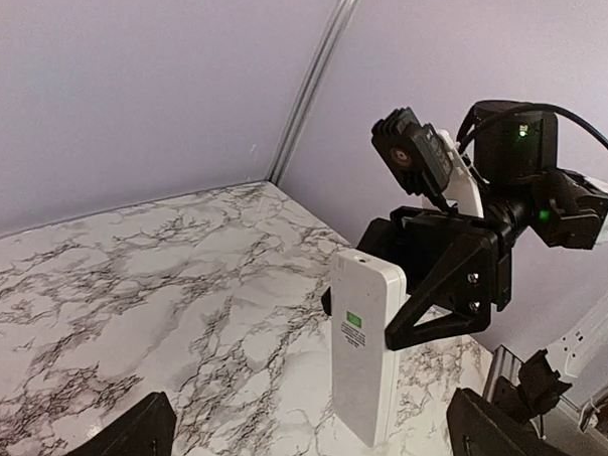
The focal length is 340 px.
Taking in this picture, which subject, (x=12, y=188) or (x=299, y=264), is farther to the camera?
(x=299, y=264)

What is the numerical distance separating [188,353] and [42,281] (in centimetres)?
23.7

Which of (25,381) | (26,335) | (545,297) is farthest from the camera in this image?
(545,297)

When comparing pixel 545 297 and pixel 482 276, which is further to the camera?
pixel 545 297

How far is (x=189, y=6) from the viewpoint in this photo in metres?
0.467

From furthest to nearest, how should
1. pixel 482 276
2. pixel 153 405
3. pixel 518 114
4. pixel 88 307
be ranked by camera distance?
1. pixel 88 307
2. pixel 518 114
3. pixel 482 276
4. pixel 153 405

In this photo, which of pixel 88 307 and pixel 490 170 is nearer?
pixel 490 170

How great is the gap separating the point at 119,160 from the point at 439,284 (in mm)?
568

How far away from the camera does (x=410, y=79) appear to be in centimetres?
67.8

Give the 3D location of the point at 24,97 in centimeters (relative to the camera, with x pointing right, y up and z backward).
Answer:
(-39.5, 18.9, -34.5)

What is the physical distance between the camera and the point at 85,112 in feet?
1.442

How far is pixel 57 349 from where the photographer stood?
1.028 ft

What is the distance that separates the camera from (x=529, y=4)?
0.481 metres

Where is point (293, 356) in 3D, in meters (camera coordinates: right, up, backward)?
(-0.015, -0.181, -0.455)

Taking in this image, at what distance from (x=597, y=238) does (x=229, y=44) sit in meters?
0.649

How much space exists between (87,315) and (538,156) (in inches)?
20.41

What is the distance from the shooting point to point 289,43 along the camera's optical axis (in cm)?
69.3

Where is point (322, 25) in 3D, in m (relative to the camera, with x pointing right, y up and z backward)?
(0.044, 0.494, -0.731)

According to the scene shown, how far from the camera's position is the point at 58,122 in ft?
1.353

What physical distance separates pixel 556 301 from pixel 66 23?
99.3 cm

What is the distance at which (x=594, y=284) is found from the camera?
51.3 centimetres

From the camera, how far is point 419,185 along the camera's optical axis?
0.206m

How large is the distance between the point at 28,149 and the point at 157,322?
33.4cm
